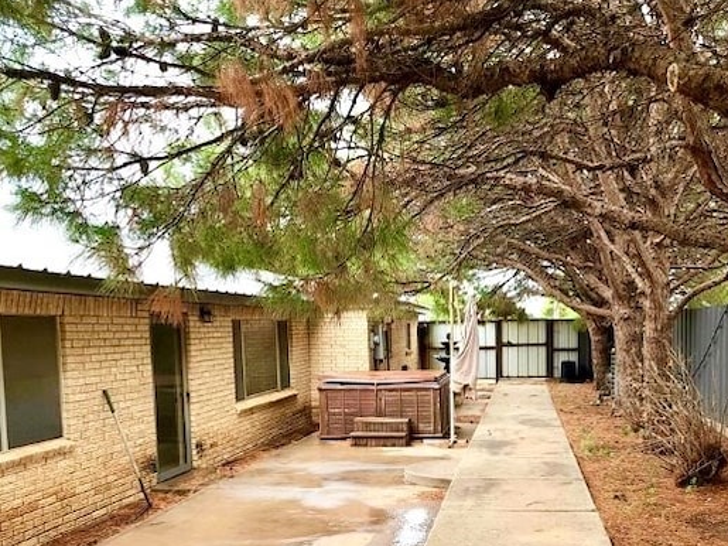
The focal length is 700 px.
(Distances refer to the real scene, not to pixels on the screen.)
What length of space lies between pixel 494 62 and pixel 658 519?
3.76 m

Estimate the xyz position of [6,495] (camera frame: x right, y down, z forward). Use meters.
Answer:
(-2.88, 1.80, 5.69)

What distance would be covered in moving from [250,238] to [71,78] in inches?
47.6

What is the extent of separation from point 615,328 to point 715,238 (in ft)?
23.0

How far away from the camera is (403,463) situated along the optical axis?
928 cm

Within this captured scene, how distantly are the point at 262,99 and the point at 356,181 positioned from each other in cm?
119

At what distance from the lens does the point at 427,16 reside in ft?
10.2

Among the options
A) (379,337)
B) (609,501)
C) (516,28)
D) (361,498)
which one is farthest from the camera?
(379,337)

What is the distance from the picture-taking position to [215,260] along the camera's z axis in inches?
155

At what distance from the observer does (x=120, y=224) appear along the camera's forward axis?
13.0 ft

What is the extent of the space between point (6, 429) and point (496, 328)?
60.4 ft

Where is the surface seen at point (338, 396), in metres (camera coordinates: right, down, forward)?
(-0.41, 2.01, 11.35)

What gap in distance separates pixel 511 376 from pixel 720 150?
60.1ft

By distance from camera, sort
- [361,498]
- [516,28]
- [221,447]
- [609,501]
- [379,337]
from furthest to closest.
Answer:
[379,337], [221,447], [361,498], [609,501], [516,28]

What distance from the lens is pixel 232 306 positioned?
34.3 feet

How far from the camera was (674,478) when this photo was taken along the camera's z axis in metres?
6.37

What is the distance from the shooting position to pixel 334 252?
4031mm

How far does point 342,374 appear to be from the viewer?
12.0 meters

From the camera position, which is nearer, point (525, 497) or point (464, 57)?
point (464, 57)

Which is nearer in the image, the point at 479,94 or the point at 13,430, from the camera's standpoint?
the point at 479,94

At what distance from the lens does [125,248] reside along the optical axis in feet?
12.6

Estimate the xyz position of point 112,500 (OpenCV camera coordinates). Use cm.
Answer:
(-257, 232, 719)
